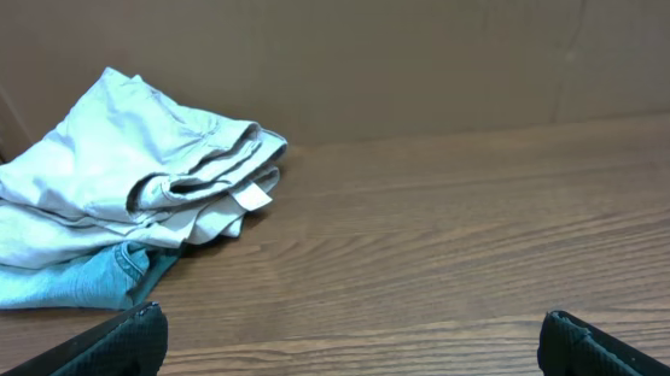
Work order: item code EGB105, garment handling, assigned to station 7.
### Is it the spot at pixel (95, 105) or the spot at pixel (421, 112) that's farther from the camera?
the spot at pixel (421, 112)

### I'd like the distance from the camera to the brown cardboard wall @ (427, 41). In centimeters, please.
around 53.6 cm

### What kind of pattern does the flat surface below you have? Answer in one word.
Woodgrain

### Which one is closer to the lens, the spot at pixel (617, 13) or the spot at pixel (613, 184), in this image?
the spot at pixel (613, 184)

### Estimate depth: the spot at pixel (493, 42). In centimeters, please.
around 53.9 cm

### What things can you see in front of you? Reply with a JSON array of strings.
["pile of pale blue and blue fabric", "small white tag", "wood-grain surface", "brown wall or panel", "black gripper fingertips"]

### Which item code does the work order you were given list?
The work order lists item code EGB105.

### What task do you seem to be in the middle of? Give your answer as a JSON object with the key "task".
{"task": "handling or folding clothes"}

